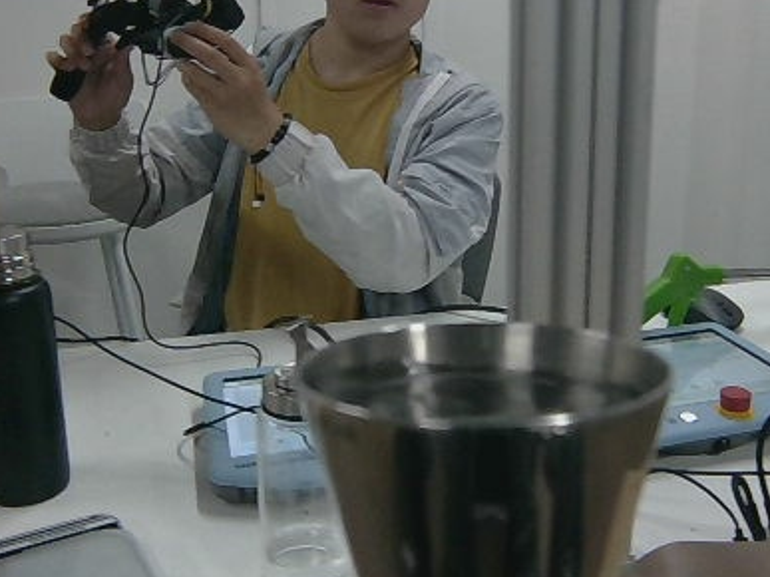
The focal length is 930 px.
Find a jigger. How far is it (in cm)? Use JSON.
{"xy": [486, 448], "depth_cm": 9.6}
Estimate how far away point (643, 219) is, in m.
0.443
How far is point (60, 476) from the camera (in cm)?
78.4
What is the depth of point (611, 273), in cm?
45.0
